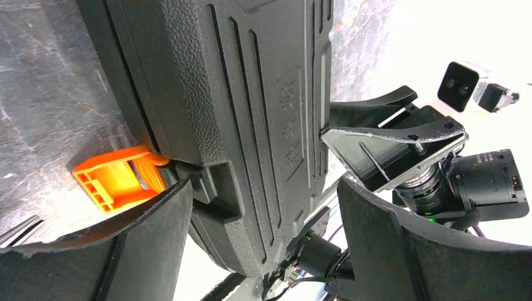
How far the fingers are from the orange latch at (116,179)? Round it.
9 centimetres in a straight line.
